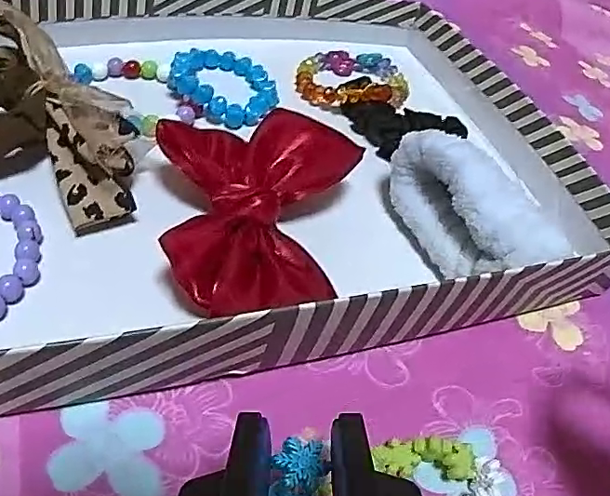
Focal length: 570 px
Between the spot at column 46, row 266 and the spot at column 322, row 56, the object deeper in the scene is the spot at column 322, row 56.
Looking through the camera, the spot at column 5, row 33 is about 9.1 inches away.
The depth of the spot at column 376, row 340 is 7.7 inches.
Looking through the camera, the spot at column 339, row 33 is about 14.0 inches away.
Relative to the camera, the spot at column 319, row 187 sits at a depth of 8.8 inches.
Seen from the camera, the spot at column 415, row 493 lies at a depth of 3.6 inches.
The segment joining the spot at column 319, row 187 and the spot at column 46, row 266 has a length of 4.3 inches.
